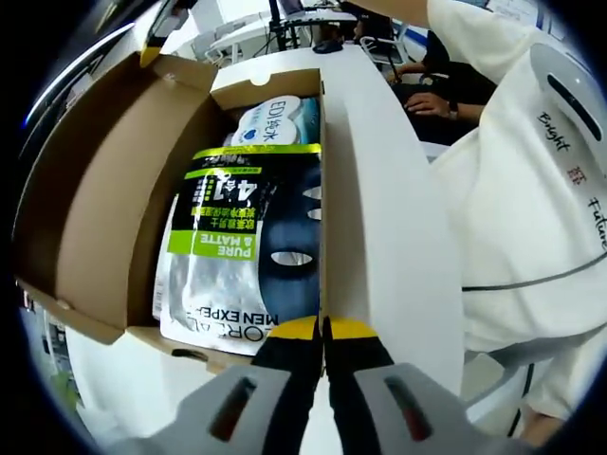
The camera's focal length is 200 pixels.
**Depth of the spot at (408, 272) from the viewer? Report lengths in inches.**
about 7.0 in

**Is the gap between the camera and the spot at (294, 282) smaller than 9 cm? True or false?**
false

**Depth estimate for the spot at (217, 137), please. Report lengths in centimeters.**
about 22.3 cm

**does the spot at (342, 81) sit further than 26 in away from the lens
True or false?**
false

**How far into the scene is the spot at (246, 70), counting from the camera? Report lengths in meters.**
about 0.427 m

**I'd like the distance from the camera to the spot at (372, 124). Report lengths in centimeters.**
about 26.0 cm

